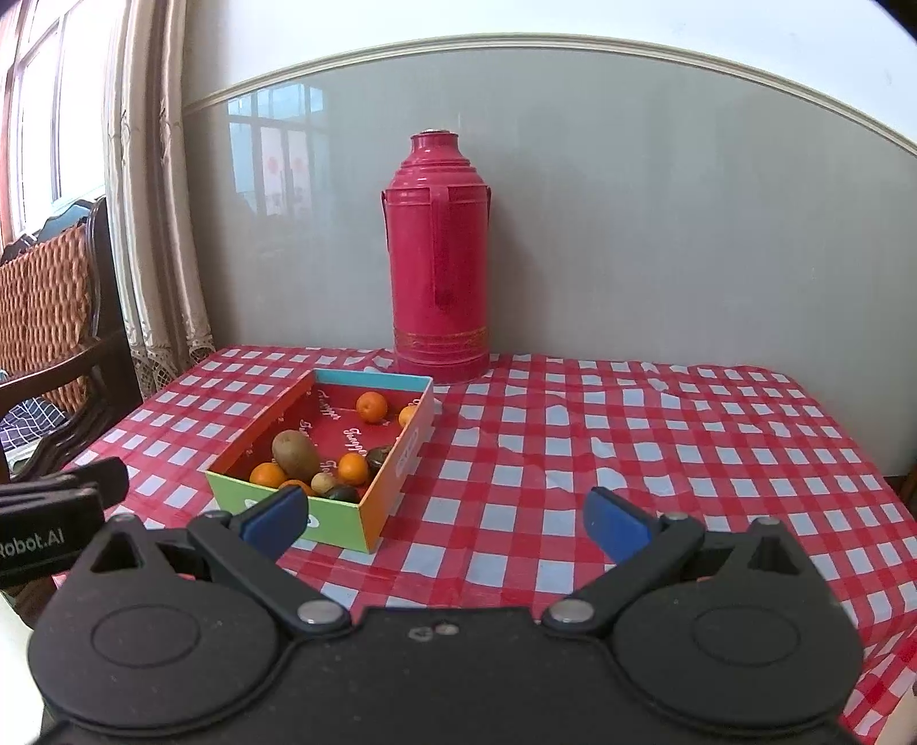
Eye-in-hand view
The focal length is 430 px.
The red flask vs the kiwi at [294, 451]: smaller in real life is the kiwi.
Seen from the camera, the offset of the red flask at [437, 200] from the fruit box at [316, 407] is 16.4cm to the right, 25.0cm up and 8.1cm back.
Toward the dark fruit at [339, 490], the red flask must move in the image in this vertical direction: down.
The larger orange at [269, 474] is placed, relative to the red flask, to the left in this shot.
